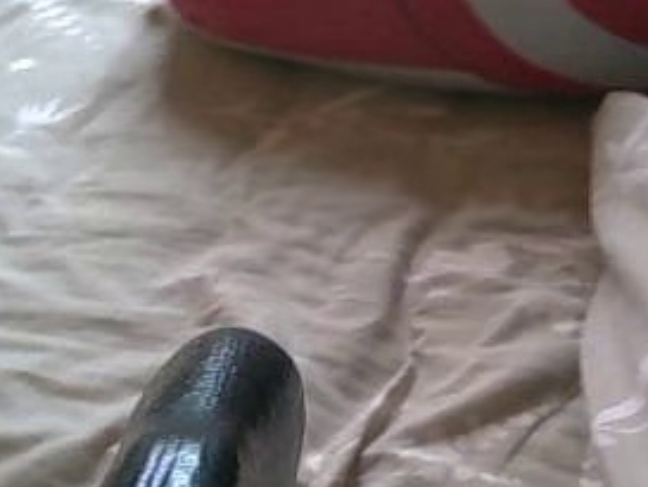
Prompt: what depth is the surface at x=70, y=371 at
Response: 58.6 cm

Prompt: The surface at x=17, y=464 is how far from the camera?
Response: 53.0 cm

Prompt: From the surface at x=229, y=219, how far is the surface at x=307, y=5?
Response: 18.3 cm

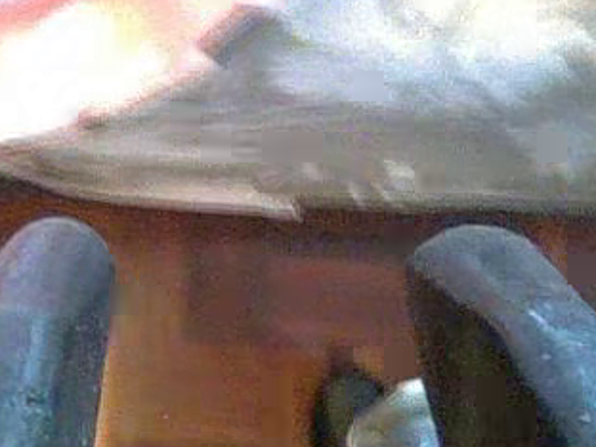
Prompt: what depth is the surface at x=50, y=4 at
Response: 21.7 cm

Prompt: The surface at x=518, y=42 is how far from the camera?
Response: 26.8 cm

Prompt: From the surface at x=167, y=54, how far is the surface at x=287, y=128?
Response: 10.8 cm

